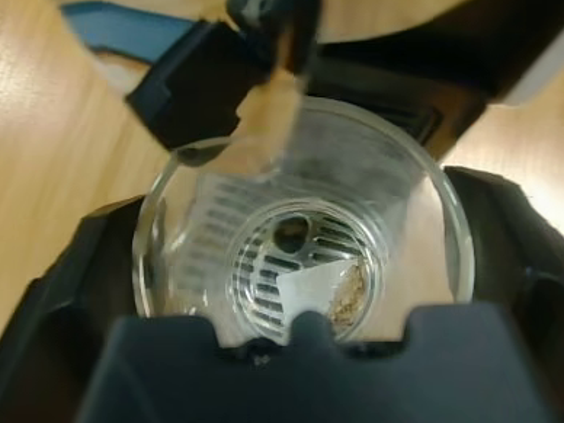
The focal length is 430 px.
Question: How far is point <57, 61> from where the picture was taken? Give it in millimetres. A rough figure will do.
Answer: 231

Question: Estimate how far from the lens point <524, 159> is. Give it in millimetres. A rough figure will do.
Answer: 200

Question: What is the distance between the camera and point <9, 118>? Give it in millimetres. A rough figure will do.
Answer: 226

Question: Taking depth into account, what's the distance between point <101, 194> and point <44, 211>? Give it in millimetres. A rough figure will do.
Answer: 28

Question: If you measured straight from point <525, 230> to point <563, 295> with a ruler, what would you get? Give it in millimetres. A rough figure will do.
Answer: 16

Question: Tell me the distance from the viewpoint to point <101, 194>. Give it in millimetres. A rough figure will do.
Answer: 213

